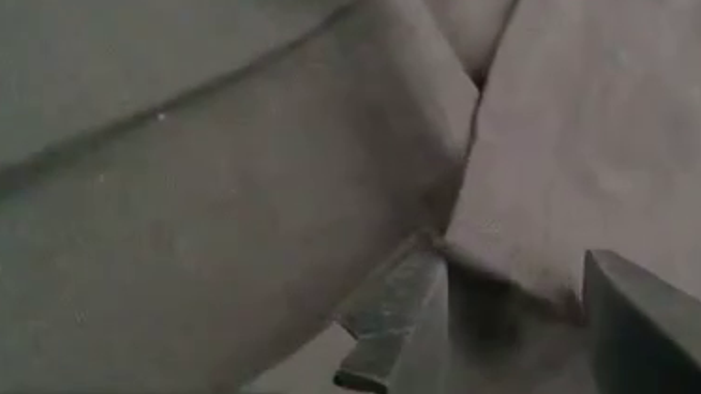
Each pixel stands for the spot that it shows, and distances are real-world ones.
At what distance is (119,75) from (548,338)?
0.337ft

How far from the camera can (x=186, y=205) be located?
4.85 inches

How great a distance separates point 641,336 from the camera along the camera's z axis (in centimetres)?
7.4

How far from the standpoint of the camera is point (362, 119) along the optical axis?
13.4 centimetres

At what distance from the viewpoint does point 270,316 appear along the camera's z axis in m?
0.122

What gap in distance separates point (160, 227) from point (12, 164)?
0.027 metres

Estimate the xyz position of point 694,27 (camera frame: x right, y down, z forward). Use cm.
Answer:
(9.7, -4.8, 15.6)

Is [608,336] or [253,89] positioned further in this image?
[253,89]

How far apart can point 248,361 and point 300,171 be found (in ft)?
0.125

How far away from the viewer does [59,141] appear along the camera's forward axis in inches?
4.69

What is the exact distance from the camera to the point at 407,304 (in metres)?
0.079

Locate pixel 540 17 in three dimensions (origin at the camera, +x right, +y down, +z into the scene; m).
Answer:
(0.048, -0.045, 0.147)

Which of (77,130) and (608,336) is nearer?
(608,336)

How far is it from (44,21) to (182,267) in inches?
2.06

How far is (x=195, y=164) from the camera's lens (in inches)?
4.92

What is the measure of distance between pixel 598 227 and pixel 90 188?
0.106 metres

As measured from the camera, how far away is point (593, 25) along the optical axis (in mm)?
149

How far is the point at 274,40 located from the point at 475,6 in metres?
0.050

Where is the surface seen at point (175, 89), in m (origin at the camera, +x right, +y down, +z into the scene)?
(-0.034, -0.021, 0.125)

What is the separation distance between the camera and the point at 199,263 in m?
0.122
